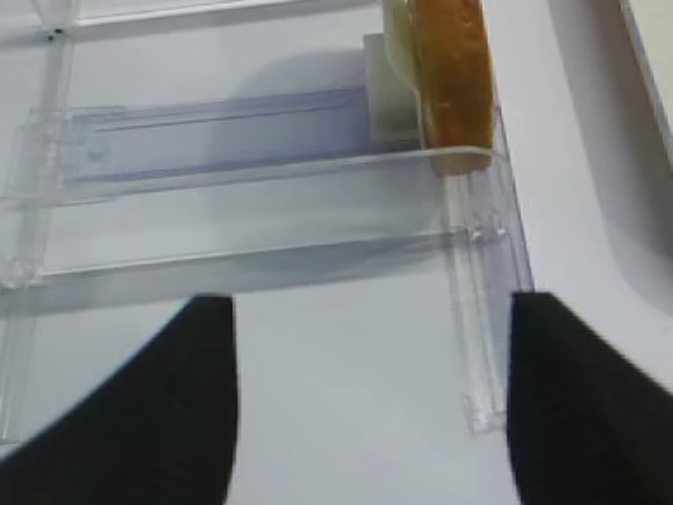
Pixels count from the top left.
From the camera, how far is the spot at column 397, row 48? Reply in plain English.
Approximately 268 mm.
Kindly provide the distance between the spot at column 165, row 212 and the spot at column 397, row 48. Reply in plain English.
113 mm
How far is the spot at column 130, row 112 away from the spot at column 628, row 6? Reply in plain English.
Straight line: 201 mm.
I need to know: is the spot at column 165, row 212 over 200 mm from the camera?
yes
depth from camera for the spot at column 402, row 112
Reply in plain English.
That's 298 mm.
